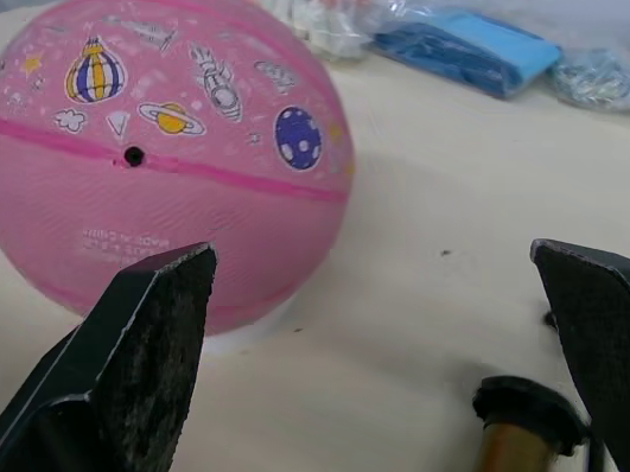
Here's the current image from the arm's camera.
pixel (148, 147) depth (from camera) (centimetres): 15.5
pixel (399, 38) depth (from camera) (centimetres): 54.0
pixel (568, 249) depth (from camera) (centimetres): 8.8
pixel (159, 40) depth (from camera) (centimetres): 16.2
